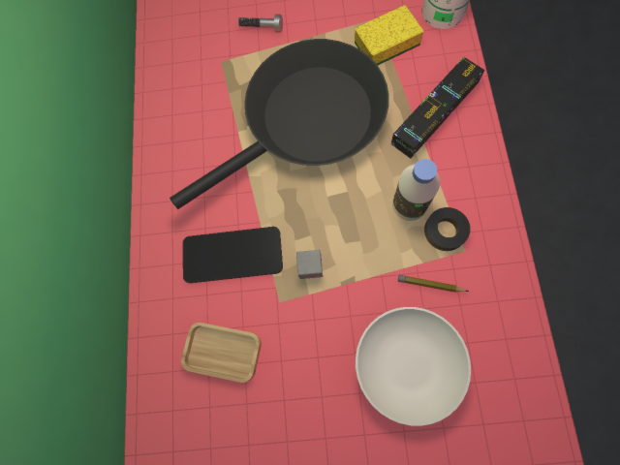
Input: depth from camera for the pencil at [430, 284]
Round it.
Output: Roughly 64 cm from the viewpoint.
Input: depth from camera for the pan at [307, 108]
Round it.
Output: Roughly 74 cm from the viewpoint.
Input: depth from camera for the bolt at [263, 22]
Round it.
Output: Roughly 78 cm from the viewpoint.
